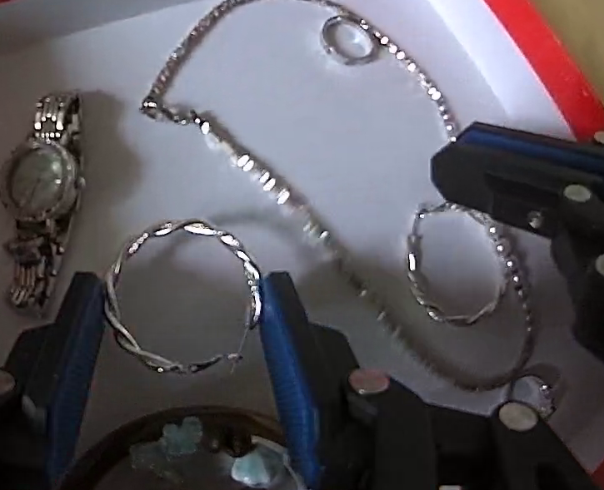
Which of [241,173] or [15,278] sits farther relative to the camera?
[241,173]

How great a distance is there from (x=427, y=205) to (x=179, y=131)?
8.0 cm

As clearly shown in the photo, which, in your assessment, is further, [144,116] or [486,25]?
[486,25]

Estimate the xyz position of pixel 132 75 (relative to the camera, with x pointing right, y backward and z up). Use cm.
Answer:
(-5.0, -14.2, 5.1)

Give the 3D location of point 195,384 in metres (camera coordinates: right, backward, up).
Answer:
(-0.025, -0.122, -0.035)

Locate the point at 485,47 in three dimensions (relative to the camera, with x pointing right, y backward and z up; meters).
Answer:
(0.074, -0.180, 0.072)

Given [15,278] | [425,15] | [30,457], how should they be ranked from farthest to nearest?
1. [425,15]
2. [15,278]
3. [30,457]

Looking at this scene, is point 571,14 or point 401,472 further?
point 571,14

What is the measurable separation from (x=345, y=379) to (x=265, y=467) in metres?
0.037

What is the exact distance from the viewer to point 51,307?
116mm

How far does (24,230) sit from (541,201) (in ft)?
0.437

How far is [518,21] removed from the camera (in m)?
0.160

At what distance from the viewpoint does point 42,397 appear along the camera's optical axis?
2.80 inches

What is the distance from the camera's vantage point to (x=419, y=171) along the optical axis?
163 millimetres

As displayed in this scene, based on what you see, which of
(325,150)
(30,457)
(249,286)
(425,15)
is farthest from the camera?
(425,15)

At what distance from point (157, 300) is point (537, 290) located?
12.5cm

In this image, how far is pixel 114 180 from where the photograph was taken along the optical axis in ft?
0.431

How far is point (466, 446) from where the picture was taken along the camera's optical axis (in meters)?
0.079

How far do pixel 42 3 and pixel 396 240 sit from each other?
127mm

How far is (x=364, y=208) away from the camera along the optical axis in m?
0.153

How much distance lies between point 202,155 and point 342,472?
9.8 centimetres

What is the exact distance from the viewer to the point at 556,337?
0.161 meters

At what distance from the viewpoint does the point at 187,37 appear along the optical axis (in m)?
0.151
